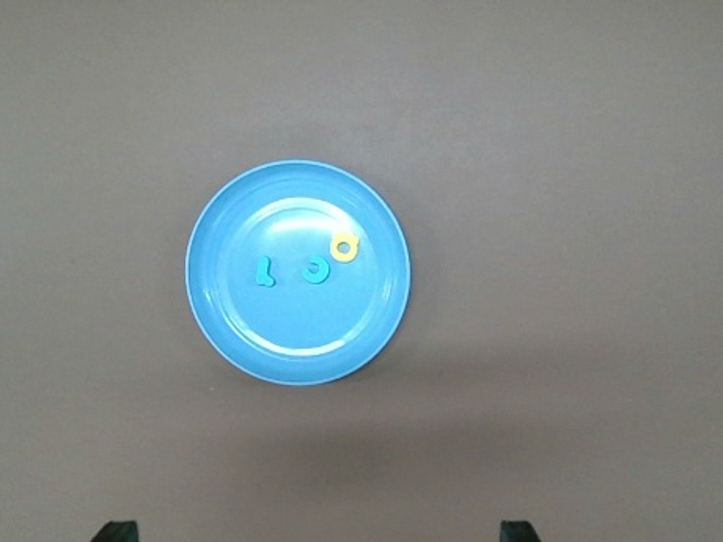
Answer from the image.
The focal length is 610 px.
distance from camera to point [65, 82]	556 millimetres
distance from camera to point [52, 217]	563 millimetres
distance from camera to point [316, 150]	551 millimetres
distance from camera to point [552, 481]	560 millimetres
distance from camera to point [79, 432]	573 millimetres
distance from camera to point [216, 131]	554 millimetres
